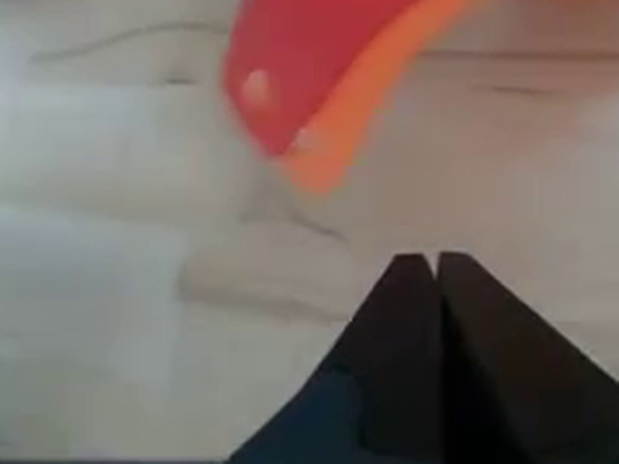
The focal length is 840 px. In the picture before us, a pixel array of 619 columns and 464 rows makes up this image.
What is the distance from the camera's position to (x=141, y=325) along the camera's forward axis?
10.49 inches

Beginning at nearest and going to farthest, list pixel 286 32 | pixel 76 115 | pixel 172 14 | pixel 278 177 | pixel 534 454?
pixel 534 454 → pixel 286 32 → pixel 278 177 → pixel 172 14 → pixel 76 115

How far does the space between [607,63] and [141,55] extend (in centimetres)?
15.1

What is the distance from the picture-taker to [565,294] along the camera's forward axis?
19.1cm

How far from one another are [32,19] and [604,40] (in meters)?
0.210

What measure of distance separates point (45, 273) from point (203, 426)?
0.085 metres

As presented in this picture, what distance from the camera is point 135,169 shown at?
0.272 m

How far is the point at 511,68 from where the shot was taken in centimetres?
20.0

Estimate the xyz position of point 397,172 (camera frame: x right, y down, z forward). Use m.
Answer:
(0.023, -0.016, 0.217)

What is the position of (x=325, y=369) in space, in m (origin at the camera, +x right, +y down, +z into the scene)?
(0.001, 0.012, 0.075)

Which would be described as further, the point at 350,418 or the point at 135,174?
the point at 135,174

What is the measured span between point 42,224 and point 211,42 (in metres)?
0.092

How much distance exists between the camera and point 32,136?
0.301m

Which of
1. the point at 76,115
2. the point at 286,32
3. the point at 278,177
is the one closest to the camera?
the point at 286,32

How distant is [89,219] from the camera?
0.926 feet

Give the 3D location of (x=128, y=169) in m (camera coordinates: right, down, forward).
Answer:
(-0.058, -0.021, 0.273)

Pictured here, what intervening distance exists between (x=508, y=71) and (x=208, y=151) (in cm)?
9.7

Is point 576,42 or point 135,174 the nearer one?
point 576,42

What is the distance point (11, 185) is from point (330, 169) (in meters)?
0.163

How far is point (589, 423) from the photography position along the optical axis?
0.213 ft

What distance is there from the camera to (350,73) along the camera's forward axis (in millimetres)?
166

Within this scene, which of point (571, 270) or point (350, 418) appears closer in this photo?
point (350, 418)

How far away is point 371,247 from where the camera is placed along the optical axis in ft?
0.724
